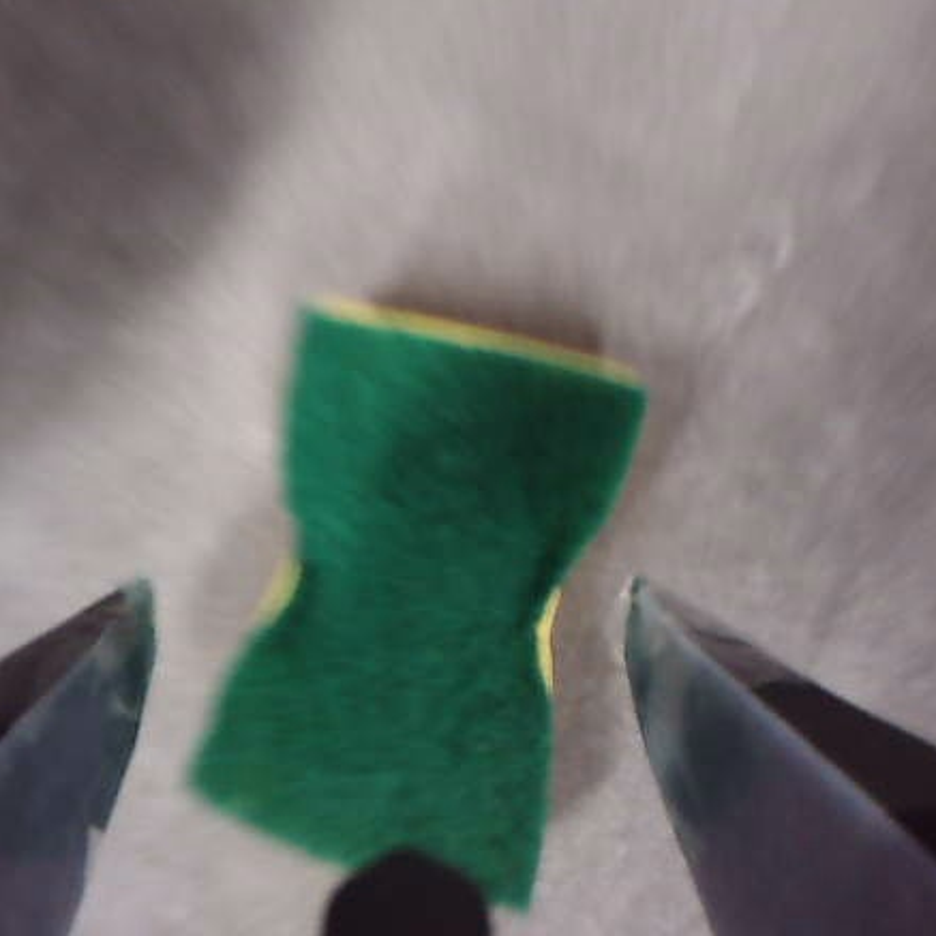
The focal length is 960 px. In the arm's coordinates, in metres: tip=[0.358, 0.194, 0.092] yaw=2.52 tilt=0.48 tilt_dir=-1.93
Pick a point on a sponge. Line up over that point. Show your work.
Sponge: at (429, 626)
Going straight down, the gripper lands at: (420, 582)
Error right in the picture ≈ 0.001 m
Error up in the picture ≈ -0.008 m
Picture right, in the arm's axes = (cos(yaw), sin(yaw)) = (cos(2.52), sin(2.52)) = (-0.813, 0.582)
Picture up, in the arm's axes = (-sin(yaw), cos(yaw)) = (-0.582, -0.813)
Move = error right · picture right + error up · picture up = 0.001 · (-0.813, 0.582) + (-0.008) · (-0.582, -0.813) = (0.004, 0.007) m
Target = tip + move = (0.358, 0.194) + (0.004, 0.007) = (0.362, 0.201) m
Distance to move = √(0.004² + 0.007²) = 0.008 m
Lined up to begin with (within 0.02 m)? 0.008 < 0.02, so yes
